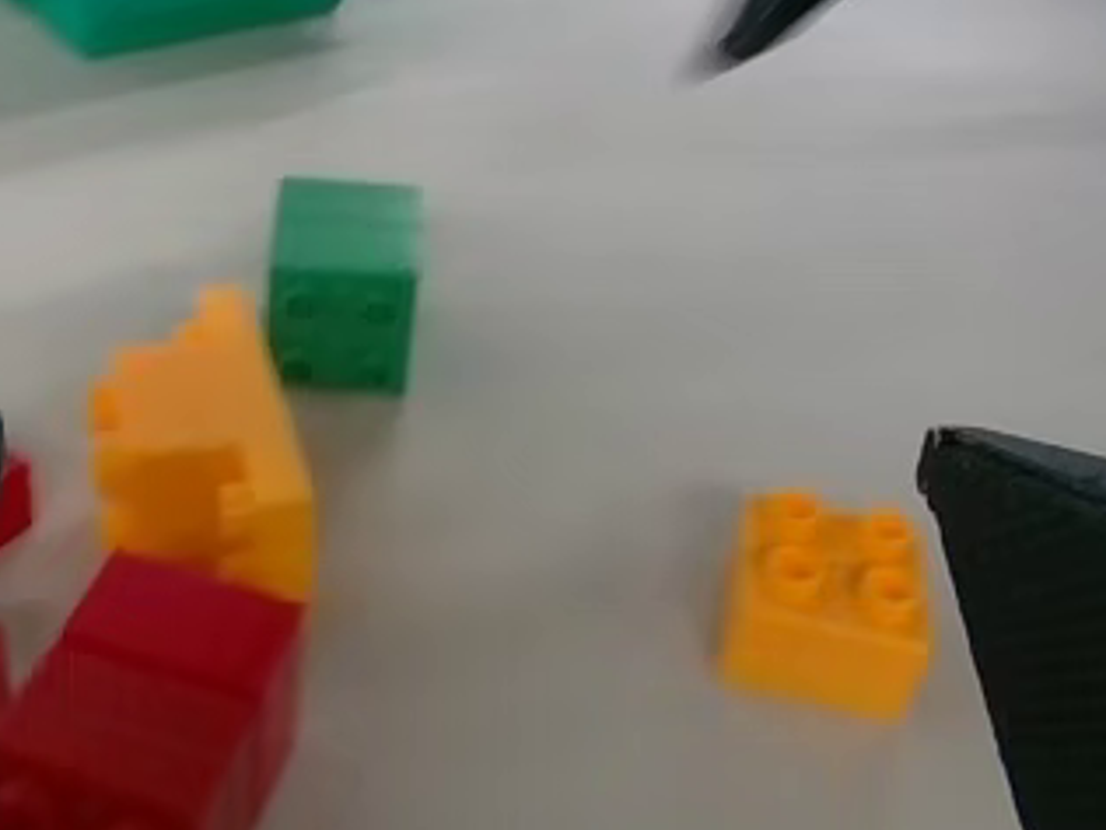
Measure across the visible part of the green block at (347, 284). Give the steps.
Real span ≈ 2.9 cm
Opposite edges: (271, 279), (415, 290)
Apparent span = √((415 − 271)² + (290 − 279)²) = 144 px
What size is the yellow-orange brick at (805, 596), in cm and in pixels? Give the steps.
Real span ≈ 3.2 cm
Opposite edges: (731, 580), (930, 624)
Apparent span = √((930 − 731)² + (624 − 580)²) = 204 px
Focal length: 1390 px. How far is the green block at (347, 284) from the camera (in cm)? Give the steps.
Depth = focal length × real span ÷ apparent span = 1390 × 2.9 ÷ 144 = 28.0 cm
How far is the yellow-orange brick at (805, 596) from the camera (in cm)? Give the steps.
Depth = focal length × real span ÷ apparent span = 1390 × 3.2 ÷ 204 = 21.8 cm
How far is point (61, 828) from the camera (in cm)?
17.9
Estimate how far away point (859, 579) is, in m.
0.224
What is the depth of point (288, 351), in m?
0.285
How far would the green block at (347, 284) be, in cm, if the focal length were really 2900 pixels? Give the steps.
Depth = focal length × real span ÷ apparent span = 2900 × 2.9 ÷ 144 = 58.4 cm
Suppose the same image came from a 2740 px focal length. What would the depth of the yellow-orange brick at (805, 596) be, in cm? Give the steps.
Depth = focal length × real span ÷ apparent span = 2740 × 3.2 ÷ 204 = 43.0 cm
